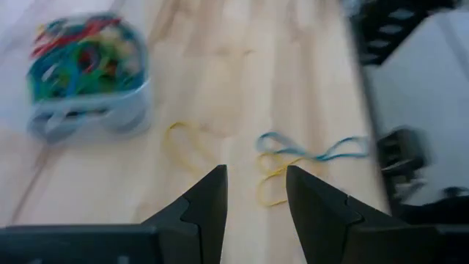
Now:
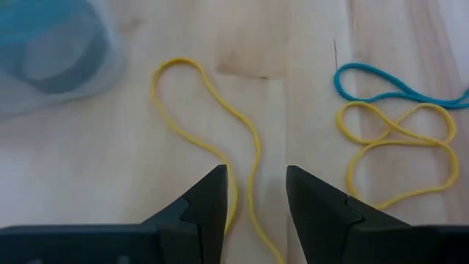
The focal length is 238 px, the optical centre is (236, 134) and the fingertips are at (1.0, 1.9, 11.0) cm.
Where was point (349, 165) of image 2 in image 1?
[259, 183]
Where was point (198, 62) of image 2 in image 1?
[190, 124]
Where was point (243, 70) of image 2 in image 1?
[213, 130]
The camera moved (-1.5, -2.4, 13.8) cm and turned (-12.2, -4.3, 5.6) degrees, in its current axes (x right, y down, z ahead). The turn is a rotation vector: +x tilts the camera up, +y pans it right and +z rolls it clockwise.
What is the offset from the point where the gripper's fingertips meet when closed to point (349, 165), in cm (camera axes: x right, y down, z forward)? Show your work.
In image 1: (259, 183)
Lens distortion: small
Without the rotation = (259, 183) rotated by (12.2, 4.3, -5.6) degrees = (279, 129)
Parallax in x = 279 - 349 = -70 px
Pixels from centre = 279 - 236 = 43 px
Depth = (focal length · move right - pixels from centre · move ahead) / parallax = (238 · (-1.5) - 43 · 13.8) / (-70) = (-357 - 593.4) / (-70) = -950.4 / (-70) = 13.6 cm
Right of the camera = (x - centre x) · depth / focal length = (349 - 236) · 13.6 / 238 = 6.5 cm
Down from the camera = (y - centre y) · depth / focal length = (165 - 134) · 13.6 / 238 = 1.8 cm
From the fingertips = (right, down, depth) - fingertips = (6.5, 1.8, 13.6) - (1.0, 1.9, 11.0) = (5.5, -0.1, 2.6) cm
Between the fingers? no
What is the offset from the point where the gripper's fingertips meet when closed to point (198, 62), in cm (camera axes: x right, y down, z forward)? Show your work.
In image 1: (190, 124)
Lens distortion: small, but the point shifts too little to triangulate reliably
Depth by eye ≈ 14.8 cm
Right of the camera = (x - centre x) · depth / focal length = (198 - 236) · 14.8 / 238 = -2.4 cm
Down from the camera = (y - centre y) · depth / focal length = (62 - 134) · 14.8 / 238 = -4.5 cm
From the fingertips = (right, down, depth) - fingertips = (-2.4, -4.5, 14.8) - (1.0, 1.9, 11.0) = (-3.4, -6.4, 3.8) cm
Between the fingers? no
